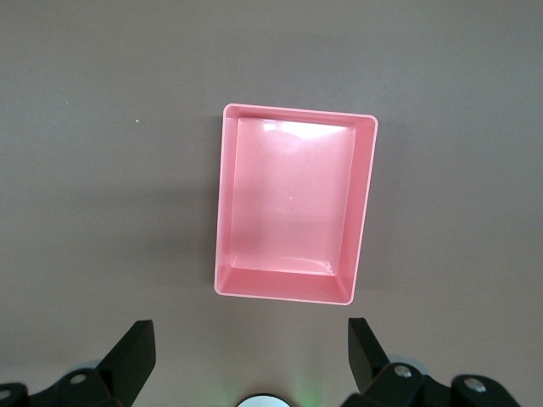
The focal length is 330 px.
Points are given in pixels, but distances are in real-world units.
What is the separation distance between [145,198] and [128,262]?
5.53 inches

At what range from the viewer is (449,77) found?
58.0 cm

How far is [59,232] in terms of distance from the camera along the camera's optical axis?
2.160ft

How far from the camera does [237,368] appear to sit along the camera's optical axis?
0.71 m

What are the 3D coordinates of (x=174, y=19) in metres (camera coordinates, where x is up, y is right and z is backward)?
(0.327, -0.174, -0.572)

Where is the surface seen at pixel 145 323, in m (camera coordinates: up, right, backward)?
(-0.058, -0.062, -0.159)

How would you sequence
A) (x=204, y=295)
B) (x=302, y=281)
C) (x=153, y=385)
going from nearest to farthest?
(x=302, y=281)
(x=204, y=295)
(x=153, y=385)

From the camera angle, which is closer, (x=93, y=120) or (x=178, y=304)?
(x=93, y=120)

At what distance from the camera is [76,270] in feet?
2.21

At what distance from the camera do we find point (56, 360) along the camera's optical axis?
72.1cm

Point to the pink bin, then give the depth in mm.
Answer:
(223, 204), 564 mm

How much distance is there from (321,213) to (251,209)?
0.14m

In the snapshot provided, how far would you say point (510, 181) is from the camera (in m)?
0.61

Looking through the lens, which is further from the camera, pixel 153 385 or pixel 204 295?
pixel 153 385

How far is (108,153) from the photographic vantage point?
2.044ft

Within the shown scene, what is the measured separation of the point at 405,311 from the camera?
67.5 cm

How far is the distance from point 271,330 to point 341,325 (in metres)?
0.15

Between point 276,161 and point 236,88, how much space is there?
150mm
